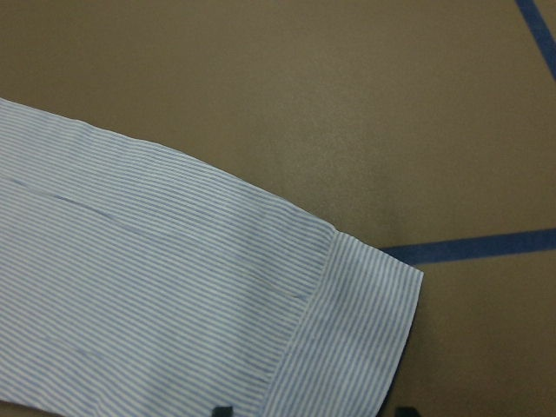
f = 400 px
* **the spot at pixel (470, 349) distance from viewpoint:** 6.5 inches
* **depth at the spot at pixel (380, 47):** 9.8 inches
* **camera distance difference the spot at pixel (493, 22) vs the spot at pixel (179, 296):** 1.9 inches
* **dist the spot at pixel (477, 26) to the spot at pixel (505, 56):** 1.1 inches
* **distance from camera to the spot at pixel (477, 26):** 9.6 inches
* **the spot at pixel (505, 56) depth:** 9.1 inches
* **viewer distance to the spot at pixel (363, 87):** 9.3 inches
